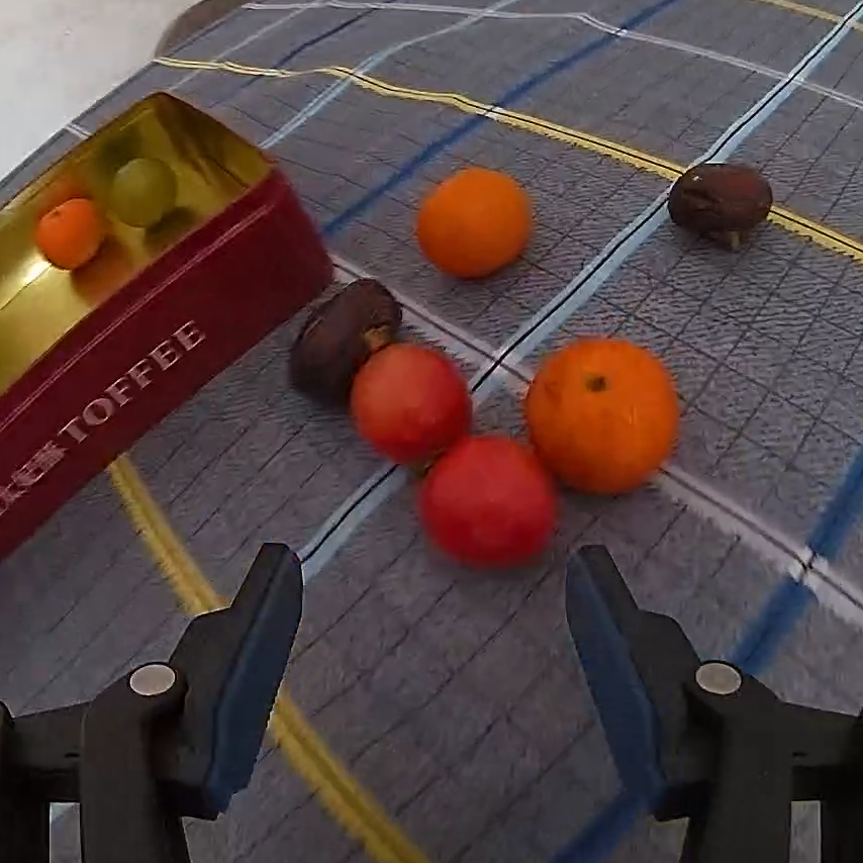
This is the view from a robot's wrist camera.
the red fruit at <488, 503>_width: 3 centimetres.
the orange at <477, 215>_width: 4 centimetres.
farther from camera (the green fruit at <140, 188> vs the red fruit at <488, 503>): The green fruit.
